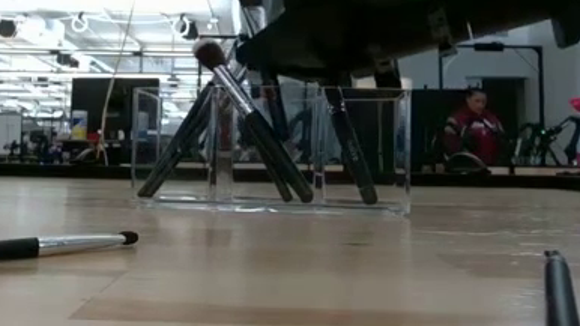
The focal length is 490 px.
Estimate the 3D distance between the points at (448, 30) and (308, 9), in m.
0.09
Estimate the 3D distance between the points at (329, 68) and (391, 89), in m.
0.06
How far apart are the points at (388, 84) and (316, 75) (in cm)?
6.0
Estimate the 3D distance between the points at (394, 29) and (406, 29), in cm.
0.7
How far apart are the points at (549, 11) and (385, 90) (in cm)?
12.5
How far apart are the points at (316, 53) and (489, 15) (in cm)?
10.0
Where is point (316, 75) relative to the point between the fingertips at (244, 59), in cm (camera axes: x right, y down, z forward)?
5.2, 1.4, -1.9
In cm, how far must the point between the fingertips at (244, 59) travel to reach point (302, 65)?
5.9
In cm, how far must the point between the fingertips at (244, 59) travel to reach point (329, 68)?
6.5
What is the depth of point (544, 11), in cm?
27.3
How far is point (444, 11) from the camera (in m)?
0.28
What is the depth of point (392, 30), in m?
0.30
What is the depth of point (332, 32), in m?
0.27
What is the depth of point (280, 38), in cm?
33.5
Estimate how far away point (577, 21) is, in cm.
26.5
